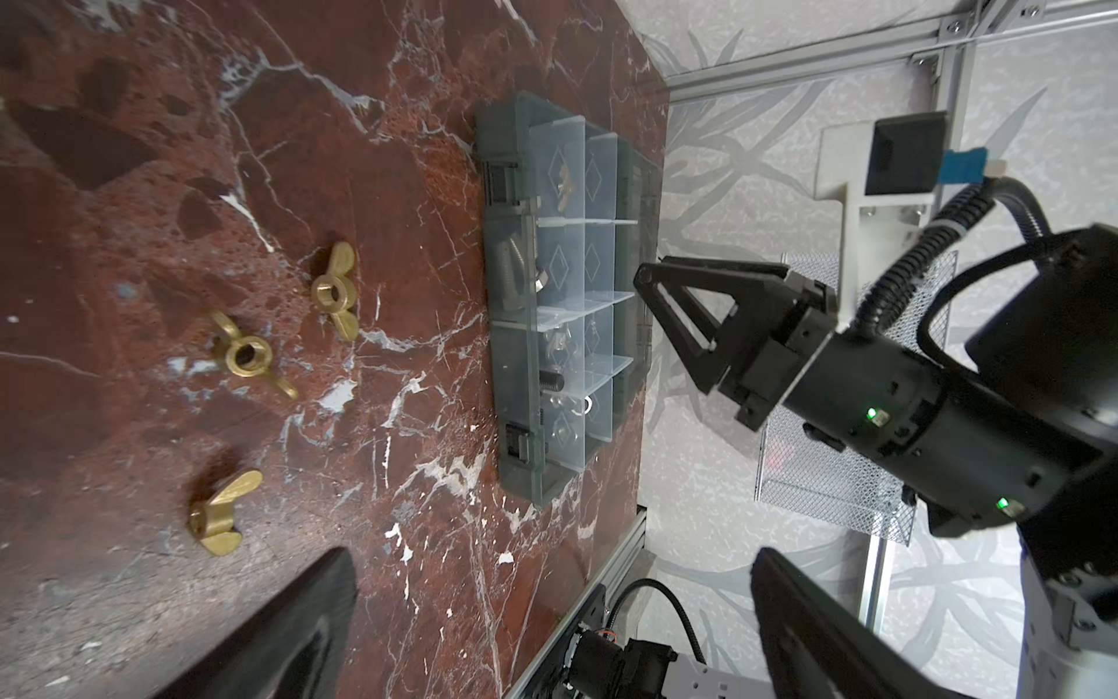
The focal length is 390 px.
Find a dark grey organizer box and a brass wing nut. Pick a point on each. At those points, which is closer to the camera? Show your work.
Dark grey organizer box: at (572, 200), depth ~ 32.0 cm
Brass wing nut: at (211, 513), depth ~ 16.4 cm
Comparison: 16.4 < 32.0
Closer to the camera: brass wing nut
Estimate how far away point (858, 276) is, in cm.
19.1
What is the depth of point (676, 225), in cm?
71.0
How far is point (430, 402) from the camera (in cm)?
27.7
